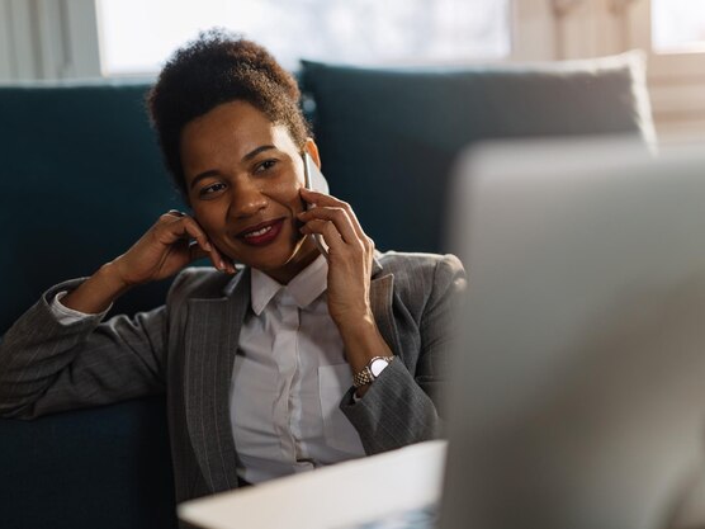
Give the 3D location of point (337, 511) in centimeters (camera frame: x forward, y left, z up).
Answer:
(72, 1, -16)

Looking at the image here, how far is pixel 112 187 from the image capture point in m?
2.18

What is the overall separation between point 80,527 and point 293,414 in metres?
0.37

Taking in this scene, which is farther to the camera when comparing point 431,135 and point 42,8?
point 42,8

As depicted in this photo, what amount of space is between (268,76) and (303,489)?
3.22ft

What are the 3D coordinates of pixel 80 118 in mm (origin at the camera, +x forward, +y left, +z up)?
(2208, 523, 280)

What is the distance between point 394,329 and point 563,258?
3.27 feet

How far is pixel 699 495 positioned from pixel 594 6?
9.21ft

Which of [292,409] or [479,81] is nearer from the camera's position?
[292,409]

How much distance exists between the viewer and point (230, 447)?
1551 mm

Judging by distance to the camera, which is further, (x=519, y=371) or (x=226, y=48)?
(x=226, y=48)

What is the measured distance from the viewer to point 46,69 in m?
2.79

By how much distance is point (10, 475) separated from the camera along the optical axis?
1.62 metres

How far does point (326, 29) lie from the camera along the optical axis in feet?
9.85

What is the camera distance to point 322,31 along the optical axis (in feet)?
9.84

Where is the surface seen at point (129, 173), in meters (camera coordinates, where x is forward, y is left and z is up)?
(2.20, 0.43, 0.17)

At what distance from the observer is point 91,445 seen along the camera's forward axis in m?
1.65

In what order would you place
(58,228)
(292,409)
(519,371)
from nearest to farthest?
(519,371) → (292,409) → (58,228)

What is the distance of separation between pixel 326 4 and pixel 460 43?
409 millimetres

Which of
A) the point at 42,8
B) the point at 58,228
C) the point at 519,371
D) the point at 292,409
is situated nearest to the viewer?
the point at 519,371

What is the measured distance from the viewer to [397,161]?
229 centimetres

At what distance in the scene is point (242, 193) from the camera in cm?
154

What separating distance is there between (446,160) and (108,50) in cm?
103
